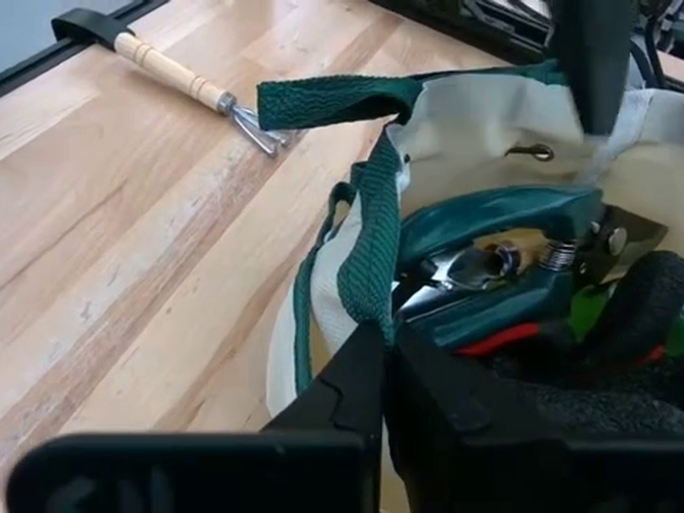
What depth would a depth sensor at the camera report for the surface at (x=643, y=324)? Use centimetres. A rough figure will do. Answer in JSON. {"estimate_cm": 12}
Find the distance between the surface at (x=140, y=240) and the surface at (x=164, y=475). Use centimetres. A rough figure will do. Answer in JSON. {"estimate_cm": 25}
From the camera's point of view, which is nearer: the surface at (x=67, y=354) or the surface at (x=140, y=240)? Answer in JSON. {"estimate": "surface at (x=67, y=354)"}
